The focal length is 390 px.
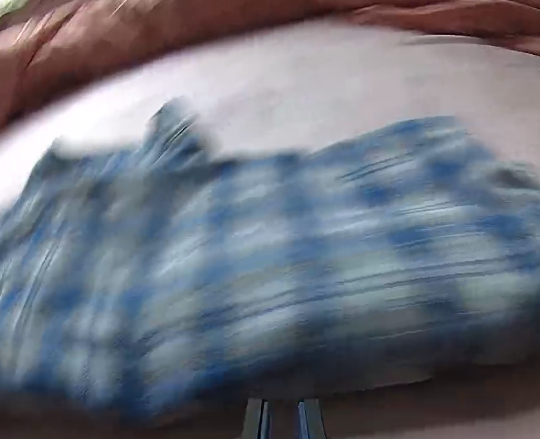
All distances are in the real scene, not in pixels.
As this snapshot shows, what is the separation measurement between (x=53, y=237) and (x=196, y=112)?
0.868 ft

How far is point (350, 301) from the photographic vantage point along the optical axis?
14.6 cm

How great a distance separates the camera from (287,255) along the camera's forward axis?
0.177 metres

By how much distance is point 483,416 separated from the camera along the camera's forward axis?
128mm

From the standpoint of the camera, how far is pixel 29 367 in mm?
162

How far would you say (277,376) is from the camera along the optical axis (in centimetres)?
14.3

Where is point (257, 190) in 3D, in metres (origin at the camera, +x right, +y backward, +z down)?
(-0.008, -0.242, -0.018)

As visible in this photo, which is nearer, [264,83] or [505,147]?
[505,147]

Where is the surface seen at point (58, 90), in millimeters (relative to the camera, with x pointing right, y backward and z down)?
(-521, -843, -355)

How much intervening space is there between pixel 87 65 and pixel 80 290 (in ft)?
2.734

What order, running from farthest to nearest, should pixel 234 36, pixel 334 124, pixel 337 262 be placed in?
pixel 234 36
pixel 334 124
pixel 337 262

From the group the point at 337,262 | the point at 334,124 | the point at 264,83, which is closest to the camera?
the point at 337,262

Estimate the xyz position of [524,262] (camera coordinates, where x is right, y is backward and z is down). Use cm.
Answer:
(10.2, -13.2, 1.2)

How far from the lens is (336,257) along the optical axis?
168 mm

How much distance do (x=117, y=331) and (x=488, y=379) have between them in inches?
6.86

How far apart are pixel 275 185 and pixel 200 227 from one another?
5.4 centimetres

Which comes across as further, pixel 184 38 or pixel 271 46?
pixel 184 38

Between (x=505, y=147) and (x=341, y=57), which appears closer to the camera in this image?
(x=505, y=147)

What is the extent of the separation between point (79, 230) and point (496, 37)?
68.7cm

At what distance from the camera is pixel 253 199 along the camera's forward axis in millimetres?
233

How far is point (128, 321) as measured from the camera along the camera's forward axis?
0.174 metres

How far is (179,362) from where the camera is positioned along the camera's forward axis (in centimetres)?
15.2

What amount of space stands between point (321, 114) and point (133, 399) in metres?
0.307
